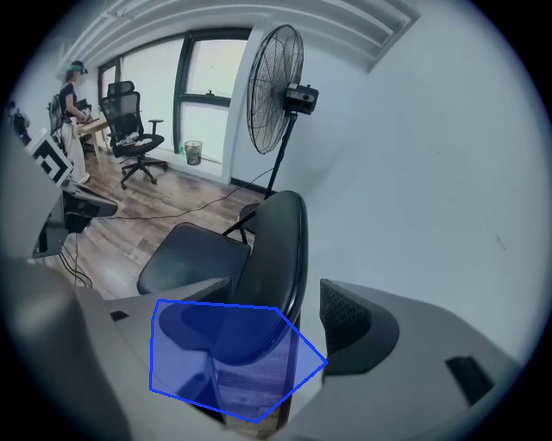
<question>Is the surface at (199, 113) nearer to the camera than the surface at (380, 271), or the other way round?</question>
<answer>the surface at (380, 271)</answer>
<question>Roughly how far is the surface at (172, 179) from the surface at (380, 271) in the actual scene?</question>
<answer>1988 mm</answer>
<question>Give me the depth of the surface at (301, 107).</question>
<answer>590 mm</answer>
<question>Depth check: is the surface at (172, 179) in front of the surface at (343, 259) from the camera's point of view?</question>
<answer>nope</answer>
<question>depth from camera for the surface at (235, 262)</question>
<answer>536 mm</answer>
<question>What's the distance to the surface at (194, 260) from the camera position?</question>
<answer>472 mm</answer>
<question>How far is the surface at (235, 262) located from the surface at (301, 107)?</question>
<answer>871 mm</answer>
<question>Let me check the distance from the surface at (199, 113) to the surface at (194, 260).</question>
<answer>1777 mm</answer>
